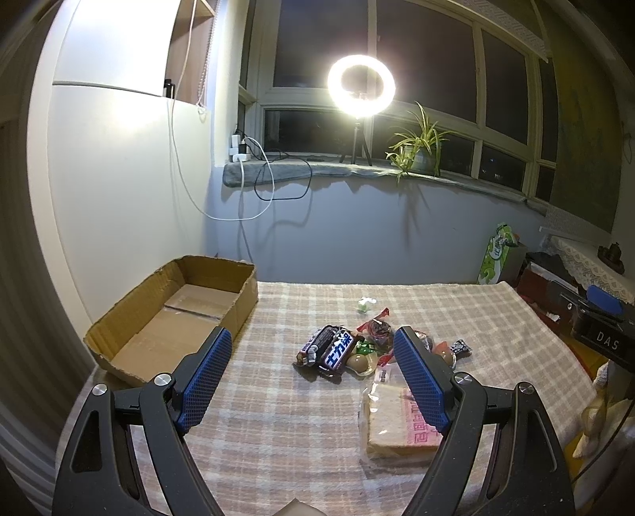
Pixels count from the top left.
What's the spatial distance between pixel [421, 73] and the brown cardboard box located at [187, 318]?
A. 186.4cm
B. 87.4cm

A.

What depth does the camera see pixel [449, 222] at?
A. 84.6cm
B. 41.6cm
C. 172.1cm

A.

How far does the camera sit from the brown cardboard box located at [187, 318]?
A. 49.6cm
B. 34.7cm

B.

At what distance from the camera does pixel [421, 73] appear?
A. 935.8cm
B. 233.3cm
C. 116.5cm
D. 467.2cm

C.

